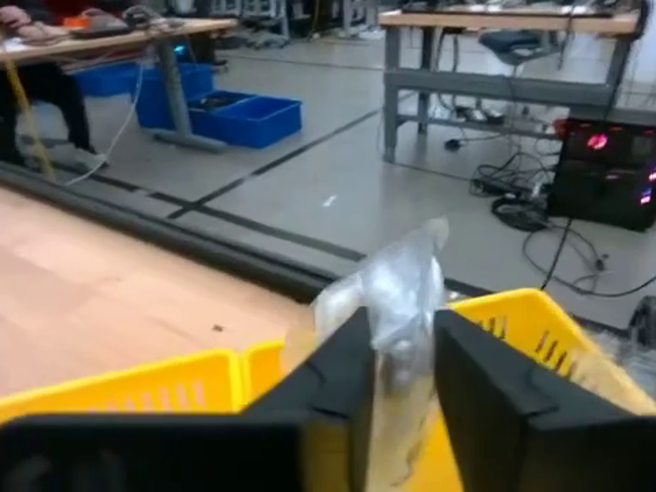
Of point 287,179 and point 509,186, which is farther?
point 287,179

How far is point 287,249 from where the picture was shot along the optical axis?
1.961m

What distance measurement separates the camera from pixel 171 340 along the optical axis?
290 millimetres

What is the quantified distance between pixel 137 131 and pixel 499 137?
2.691 meters

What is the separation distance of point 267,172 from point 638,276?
198.2 cm

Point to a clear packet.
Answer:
(397, 295)

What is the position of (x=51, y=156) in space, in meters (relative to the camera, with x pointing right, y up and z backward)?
(-1.715, 0.557, -2.858)

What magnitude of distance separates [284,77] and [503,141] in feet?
8.773

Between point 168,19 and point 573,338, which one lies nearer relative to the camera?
point 573,338

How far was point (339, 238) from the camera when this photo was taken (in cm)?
201.1

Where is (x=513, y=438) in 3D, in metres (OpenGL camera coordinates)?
(0.026, -0.027, -0.059)

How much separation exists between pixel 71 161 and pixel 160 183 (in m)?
0.670

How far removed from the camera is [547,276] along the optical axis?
65.46 inches

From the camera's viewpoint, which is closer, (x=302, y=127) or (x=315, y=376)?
(x=315, y=376)

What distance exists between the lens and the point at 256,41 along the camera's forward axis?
5782mm

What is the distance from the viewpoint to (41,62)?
226.8 cm

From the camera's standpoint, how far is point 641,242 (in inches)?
72.56

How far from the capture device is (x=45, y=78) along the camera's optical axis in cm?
236.6
